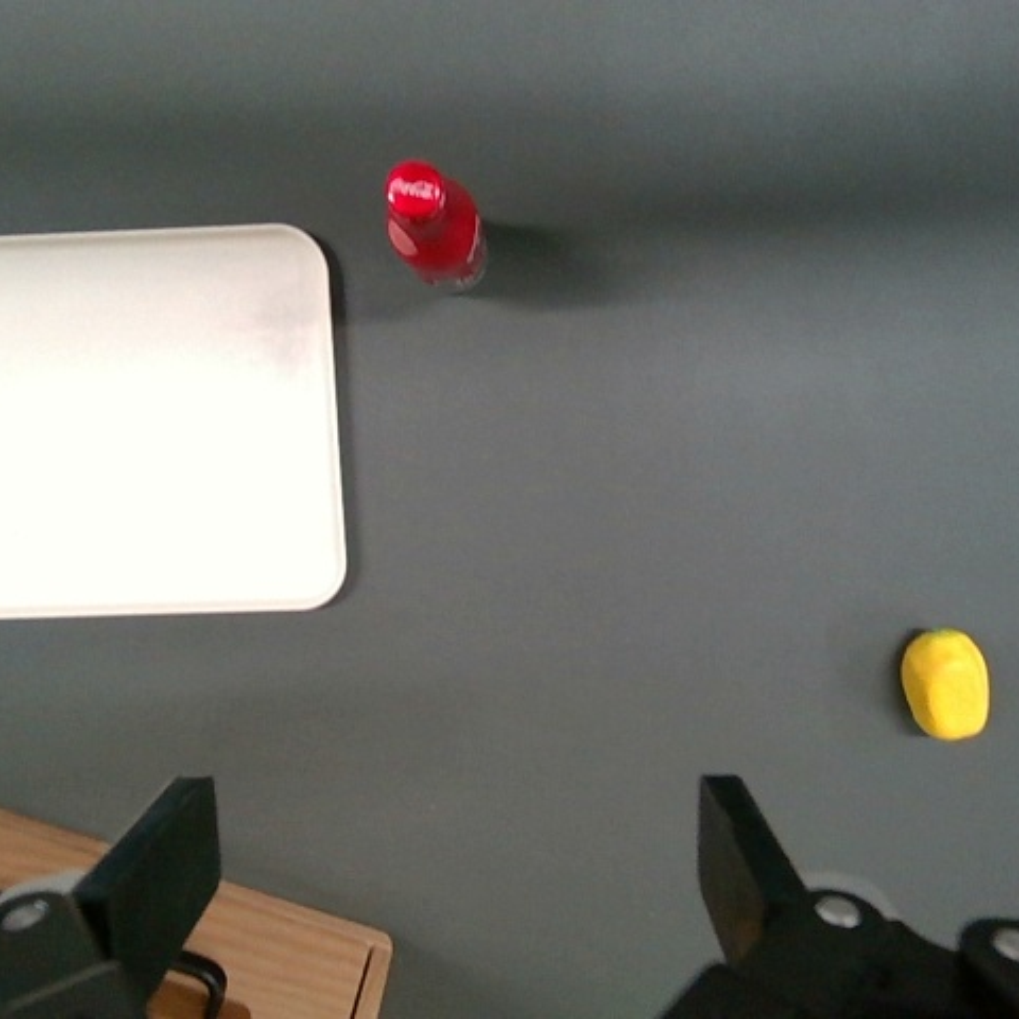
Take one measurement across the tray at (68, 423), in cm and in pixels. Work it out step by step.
Actual size ≈ 27.0 cm
Edges: (66, 233), (82, 615)
Size in pixels = √((82 - 66)² + (615 - 233)²) = 382 px
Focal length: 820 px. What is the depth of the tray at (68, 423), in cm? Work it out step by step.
Depth = focal length × actual size / size in pixels = 820 × 27.0 / 382 = 58.0 cm
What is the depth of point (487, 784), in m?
0.613
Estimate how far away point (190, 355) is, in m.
0.568
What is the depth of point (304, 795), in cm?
61.5
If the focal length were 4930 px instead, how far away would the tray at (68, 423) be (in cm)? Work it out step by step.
Depth = focal length × actual size / size in pixels = 4930 × 27.0 / 382 = 348.5 cm
